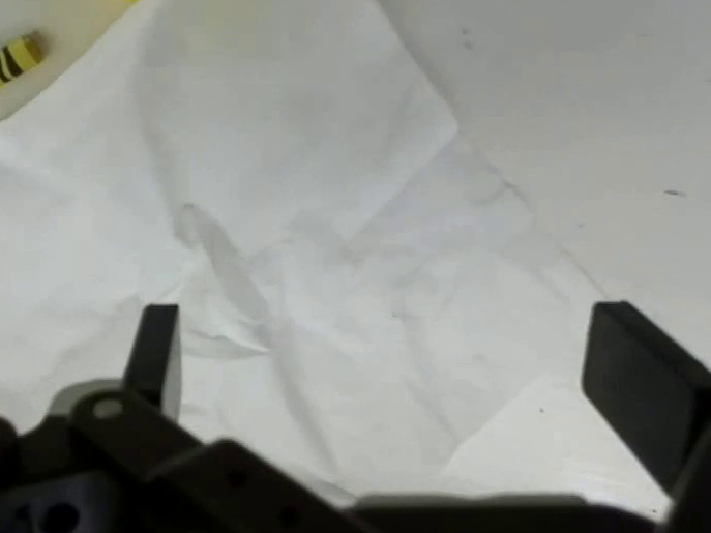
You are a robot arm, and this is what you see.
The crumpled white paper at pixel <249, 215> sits 9 inches from the camera.
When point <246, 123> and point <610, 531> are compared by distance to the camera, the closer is point <610, 531>.
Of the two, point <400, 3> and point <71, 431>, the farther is point <400, 3>.
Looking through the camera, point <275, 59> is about 9 inches away.
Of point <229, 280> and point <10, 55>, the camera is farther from point <229, 280>.
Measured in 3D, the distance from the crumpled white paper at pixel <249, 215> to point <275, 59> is 2 inches.
